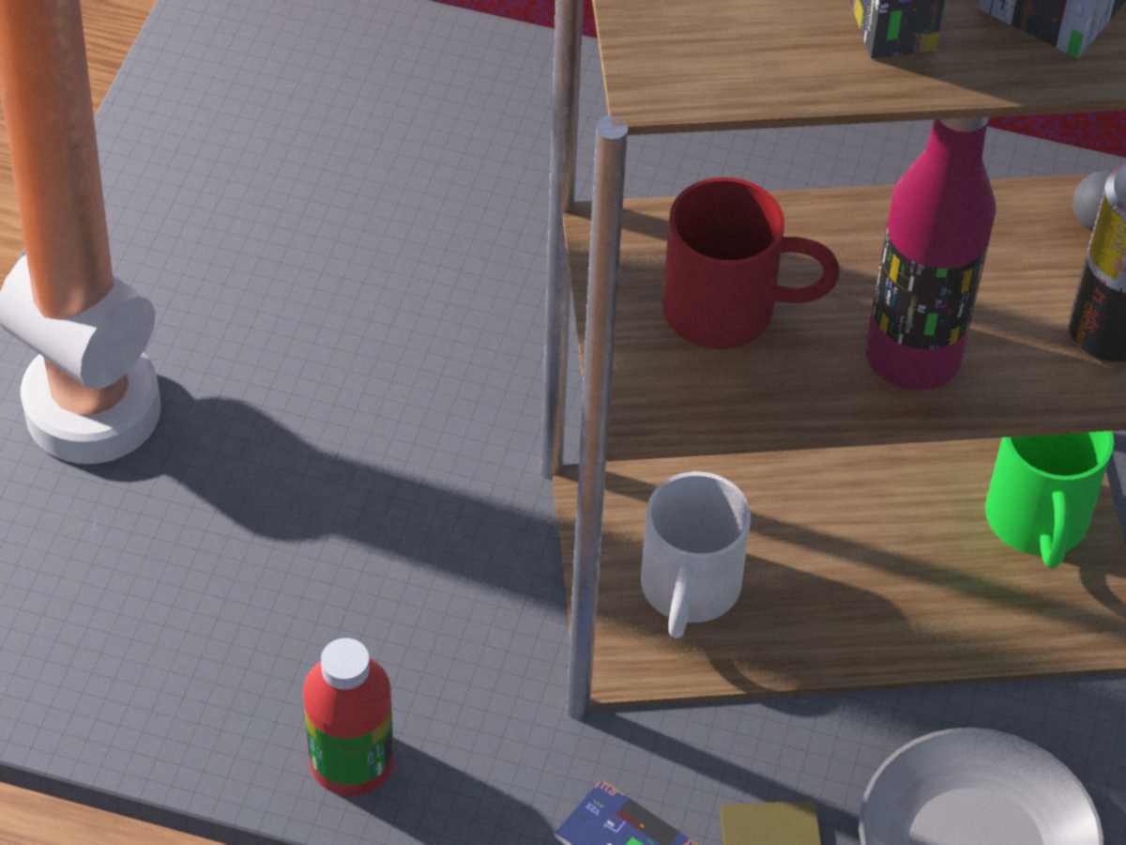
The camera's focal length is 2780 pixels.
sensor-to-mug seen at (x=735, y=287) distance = 1.66 meters
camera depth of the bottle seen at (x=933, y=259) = 1.60 meters
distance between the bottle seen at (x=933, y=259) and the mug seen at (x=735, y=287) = 0.13 meters
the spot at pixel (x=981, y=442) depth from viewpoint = 2.03 meters
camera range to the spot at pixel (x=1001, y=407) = 1.69 meters
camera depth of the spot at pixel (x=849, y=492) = 2.00 meters
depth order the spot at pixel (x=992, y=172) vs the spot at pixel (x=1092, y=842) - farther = the spot at pixel (x=992, y=172)
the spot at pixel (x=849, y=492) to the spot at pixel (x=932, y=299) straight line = 0.39 meters
